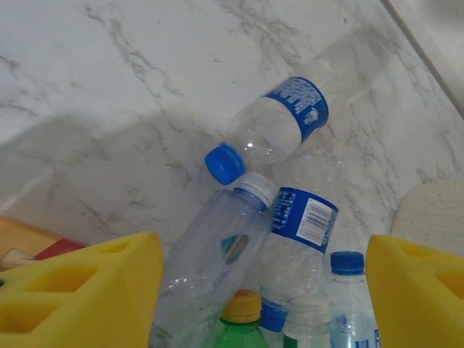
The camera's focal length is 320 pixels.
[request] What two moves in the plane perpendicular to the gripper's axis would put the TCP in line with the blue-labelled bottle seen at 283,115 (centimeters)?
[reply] To center the blue-labelled bottle seen at 283,115 on the tool axis, the gripper moves 1.4 centimeters right and 3.3 centimeters down.
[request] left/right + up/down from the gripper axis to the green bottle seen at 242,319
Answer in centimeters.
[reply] The alignment correction needed for the green bottle seen at 242,319 in the gripper's frame is 1.6 centimeters left and 14.9 centimeters down.
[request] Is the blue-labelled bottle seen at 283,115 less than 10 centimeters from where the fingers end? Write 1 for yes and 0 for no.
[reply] 0
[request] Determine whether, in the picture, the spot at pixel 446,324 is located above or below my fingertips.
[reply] In the picture, the spot at pixel 446,324 is below the fingertips.
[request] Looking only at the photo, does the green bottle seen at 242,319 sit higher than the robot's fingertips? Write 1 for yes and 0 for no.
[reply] 0.
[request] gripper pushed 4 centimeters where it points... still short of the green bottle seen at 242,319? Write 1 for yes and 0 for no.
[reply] 1
